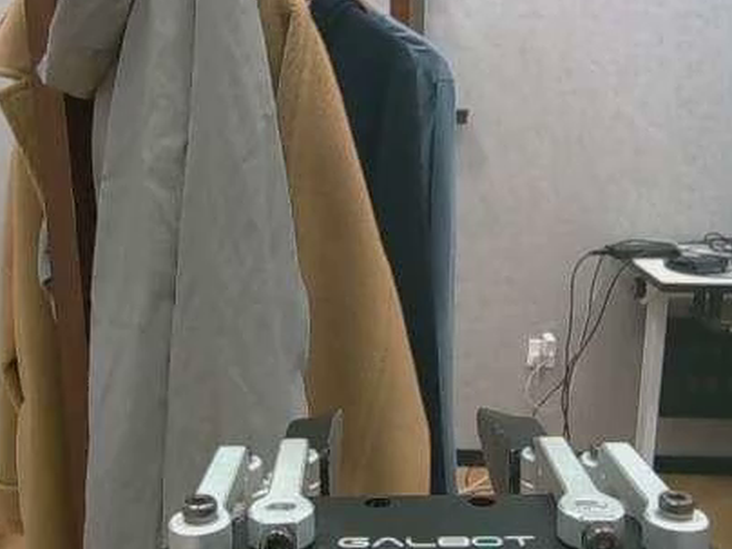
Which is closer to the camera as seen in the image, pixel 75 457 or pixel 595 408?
pixel 75 457

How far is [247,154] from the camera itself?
0.463 metres

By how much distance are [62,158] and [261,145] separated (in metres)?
0.243

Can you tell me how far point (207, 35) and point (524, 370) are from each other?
193.1cm

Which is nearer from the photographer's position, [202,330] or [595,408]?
[202,330]

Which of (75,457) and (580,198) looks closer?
(75,457)

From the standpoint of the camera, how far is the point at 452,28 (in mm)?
2047

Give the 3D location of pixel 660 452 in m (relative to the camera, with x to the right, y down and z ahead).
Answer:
(0.935, 0.564, 2.245)

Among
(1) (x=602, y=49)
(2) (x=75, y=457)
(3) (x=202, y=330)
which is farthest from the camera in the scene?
(1) (x=602, y=49)

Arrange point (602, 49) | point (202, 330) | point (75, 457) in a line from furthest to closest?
point (602, 49)
point (75, 457)
point (202, 330)

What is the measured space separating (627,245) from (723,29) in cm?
68.6

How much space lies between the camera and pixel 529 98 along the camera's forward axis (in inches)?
81.37

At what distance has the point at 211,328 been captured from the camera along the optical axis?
0.469 meters

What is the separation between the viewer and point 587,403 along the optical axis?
2.243 m

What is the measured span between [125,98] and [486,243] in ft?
5.745

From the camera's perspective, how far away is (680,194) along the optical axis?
2.085 metres

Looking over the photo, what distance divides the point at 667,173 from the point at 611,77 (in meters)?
0.328

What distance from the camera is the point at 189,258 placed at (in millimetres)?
468

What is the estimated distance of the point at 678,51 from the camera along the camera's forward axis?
6.571 ft

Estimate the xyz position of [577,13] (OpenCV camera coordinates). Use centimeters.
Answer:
(60.0, -74.2, 200.6)

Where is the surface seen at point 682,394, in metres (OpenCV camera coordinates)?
(0.896, 0.339, 2.002)

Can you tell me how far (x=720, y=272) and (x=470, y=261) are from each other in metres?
0.715

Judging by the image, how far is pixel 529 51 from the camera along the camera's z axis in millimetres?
2040
